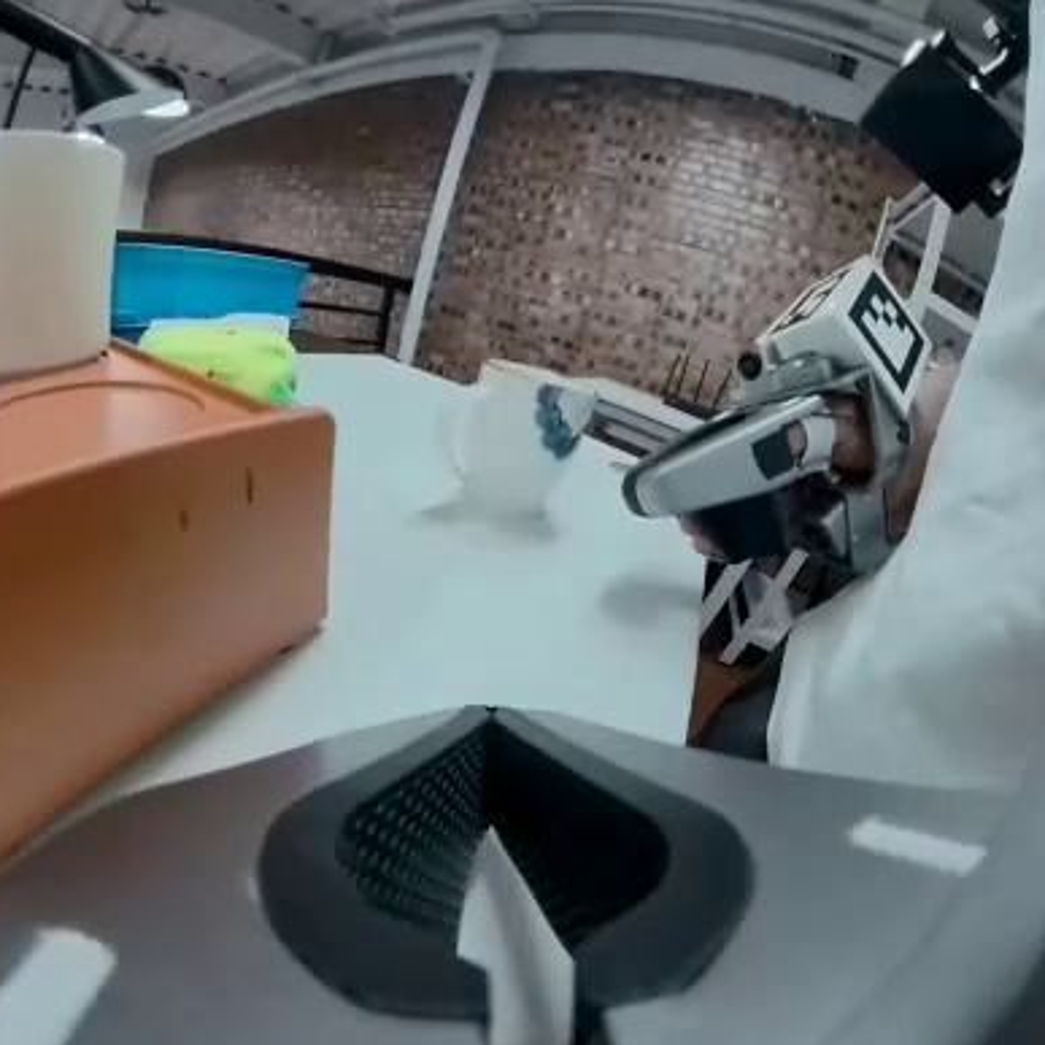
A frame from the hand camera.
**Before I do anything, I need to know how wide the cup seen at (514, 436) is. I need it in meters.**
0.076 m

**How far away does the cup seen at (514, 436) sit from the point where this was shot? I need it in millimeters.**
240 mm

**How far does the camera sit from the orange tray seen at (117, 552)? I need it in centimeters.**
6.6 cm

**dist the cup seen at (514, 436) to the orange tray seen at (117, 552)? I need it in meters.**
0.204 m

